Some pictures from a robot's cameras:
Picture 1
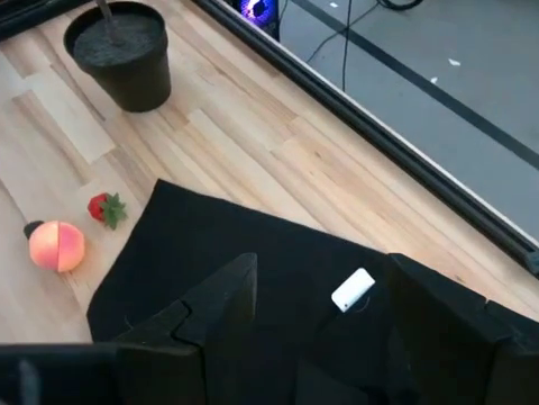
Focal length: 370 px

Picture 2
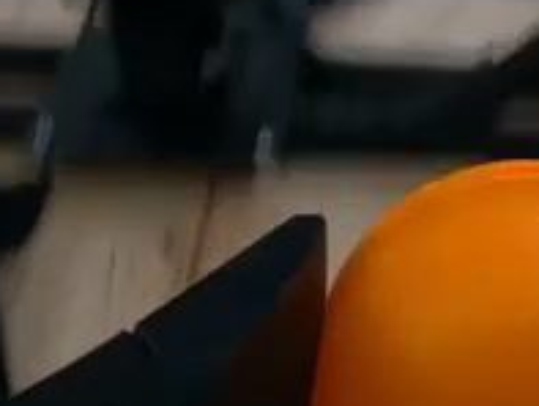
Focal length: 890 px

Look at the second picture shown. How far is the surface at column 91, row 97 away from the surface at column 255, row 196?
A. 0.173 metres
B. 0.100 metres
B.

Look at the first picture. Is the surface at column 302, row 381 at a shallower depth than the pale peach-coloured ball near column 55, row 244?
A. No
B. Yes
B.

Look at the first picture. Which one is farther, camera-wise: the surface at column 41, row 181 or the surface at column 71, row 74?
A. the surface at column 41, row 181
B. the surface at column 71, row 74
B.

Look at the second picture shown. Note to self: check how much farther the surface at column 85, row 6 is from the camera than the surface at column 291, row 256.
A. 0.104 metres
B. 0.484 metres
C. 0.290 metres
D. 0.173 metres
B.

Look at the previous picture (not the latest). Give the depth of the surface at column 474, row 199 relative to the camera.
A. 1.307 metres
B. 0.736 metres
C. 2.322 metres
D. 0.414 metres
D.

